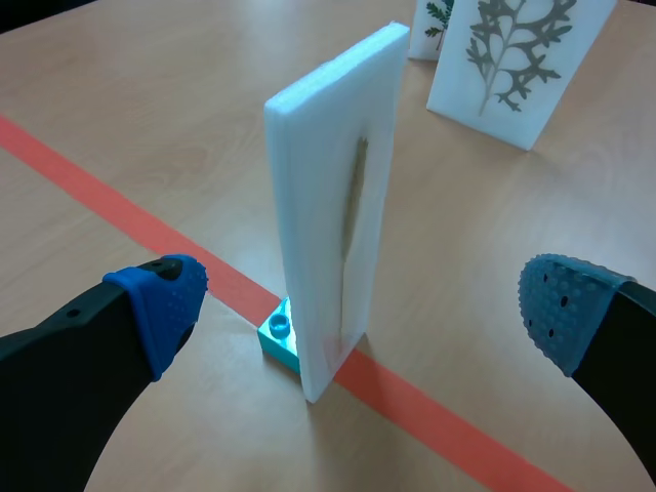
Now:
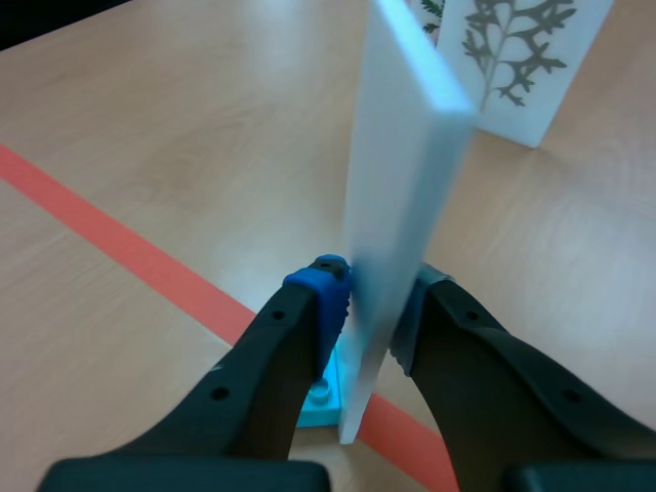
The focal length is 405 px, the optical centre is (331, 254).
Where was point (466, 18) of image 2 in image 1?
[471, 27]
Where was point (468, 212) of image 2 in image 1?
[468, 208]
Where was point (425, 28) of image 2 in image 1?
[429, 31]
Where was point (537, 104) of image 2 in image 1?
[532, 110]
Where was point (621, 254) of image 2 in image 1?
[603, 250]
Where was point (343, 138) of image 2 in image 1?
hidden
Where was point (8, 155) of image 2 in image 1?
[26, 138]
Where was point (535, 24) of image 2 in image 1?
[534, 37]
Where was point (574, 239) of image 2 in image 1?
[562, 235]
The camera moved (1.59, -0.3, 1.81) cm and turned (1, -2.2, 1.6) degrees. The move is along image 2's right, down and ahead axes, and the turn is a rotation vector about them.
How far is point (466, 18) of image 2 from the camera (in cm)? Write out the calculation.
In image 1: (471, 27)
Lens distortion: small
Corrected for the turn = (471, 27) rotated by (-1, 2.2, -1.6) degrees = (481, 29)
Parallax in x = 481 - 466 = 15 px
Pixels from centre = 481 - 331 = 150 px
Depth = (focal length * move right - pixels from centre * move ahead) / parallax = (405 * 1.59 - 150 * 1.81) / 15 = (643.95 - 271.5) / 15 = 372.45 / 15 = 24.8 cm
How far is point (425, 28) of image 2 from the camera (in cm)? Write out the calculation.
In image 1: (429, 31)
Lens distortion: small
Corrected for the turn = (429, 31) rotated by (-1, 2.2, -1.6) degrees = (438, 35)
Parallax in x = 438 - 425 = 13 px
Pixels from centre = 438 - 331 = 107 px
Depth = (focal length * move right - pixels from centre * move ahead) / parallax = (405 * 1.59 - 107 * 1.81) / 13 = (643.95 - 193.67) / 13 = 450.28 / 13 = 34.6 cm
